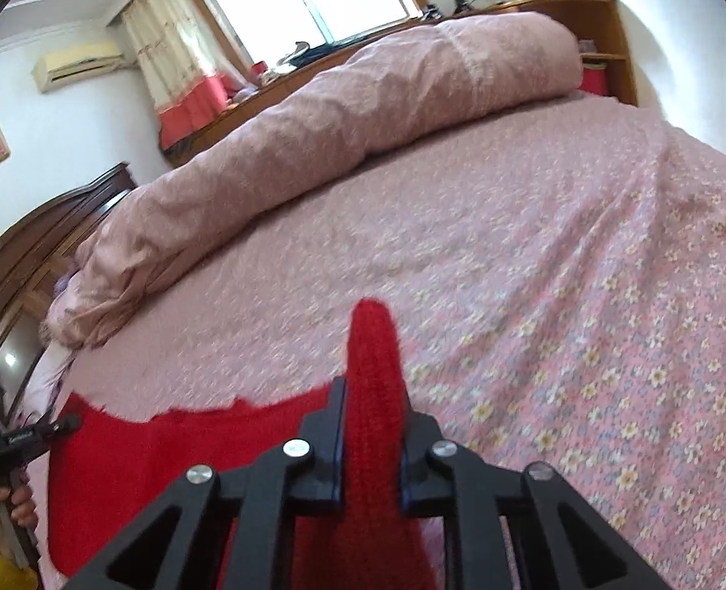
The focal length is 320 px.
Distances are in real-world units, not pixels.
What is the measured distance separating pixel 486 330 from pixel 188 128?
259.4cm

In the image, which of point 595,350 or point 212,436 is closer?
point 595,350

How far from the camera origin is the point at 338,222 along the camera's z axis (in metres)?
0.380

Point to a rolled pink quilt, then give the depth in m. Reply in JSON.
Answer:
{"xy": [378, 104], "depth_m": 0.409}

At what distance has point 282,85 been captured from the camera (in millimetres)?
1730

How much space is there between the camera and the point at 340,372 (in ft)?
0.696

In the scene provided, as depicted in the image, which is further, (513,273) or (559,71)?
(559,71)

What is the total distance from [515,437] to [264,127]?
51.0cm

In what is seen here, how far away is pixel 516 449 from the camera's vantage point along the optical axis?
12.3 cm

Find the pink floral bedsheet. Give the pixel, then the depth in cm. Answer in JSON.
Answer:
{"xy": [557, 290], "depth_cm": 16.8}

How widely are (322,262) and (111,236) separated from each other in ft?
1.928

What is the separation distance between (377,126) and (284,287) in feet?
0.925

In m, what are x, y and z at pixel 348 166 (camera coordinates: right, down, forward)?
(-0.022, -0.204, 0.470)

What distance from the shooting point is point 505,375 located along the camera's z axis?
0.498ft

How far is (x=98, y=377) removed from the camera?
456 millimetres

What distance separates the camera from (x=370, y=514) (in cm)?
7.3

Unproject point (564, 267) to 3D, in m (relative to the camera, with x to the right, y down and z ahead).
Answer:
(0.133, -0.019, 0.178)

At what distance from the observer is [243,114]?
6.095 feet

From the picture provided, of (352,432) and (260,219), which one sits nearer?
(352,432)
